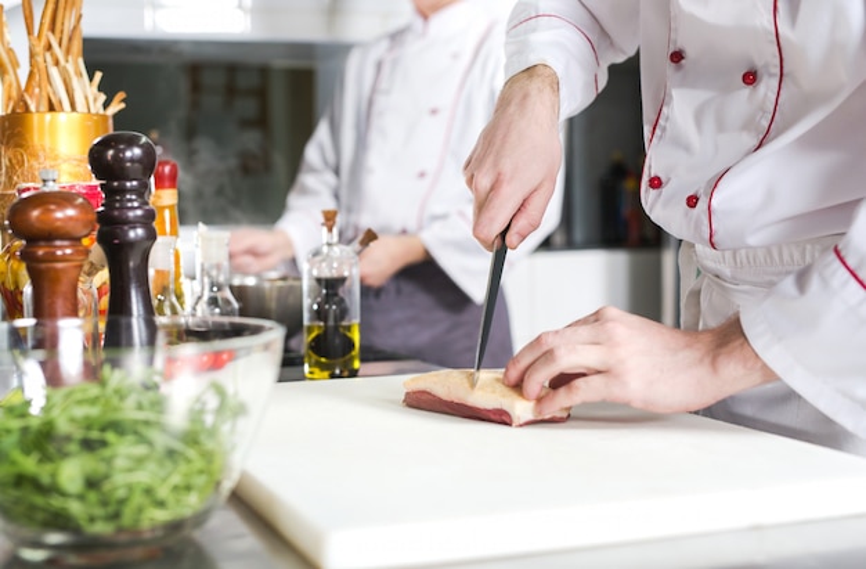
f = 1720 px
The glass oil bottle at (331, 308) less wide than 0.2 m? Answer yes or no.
Yes.
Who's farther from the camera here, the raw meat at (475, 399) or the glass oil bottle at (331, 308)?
The glass oil bottle.
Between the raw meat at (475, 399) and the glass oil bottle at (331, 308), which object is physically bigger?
The glass oil bottle.
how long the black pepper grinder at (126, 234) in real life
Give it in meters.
0.18 m.
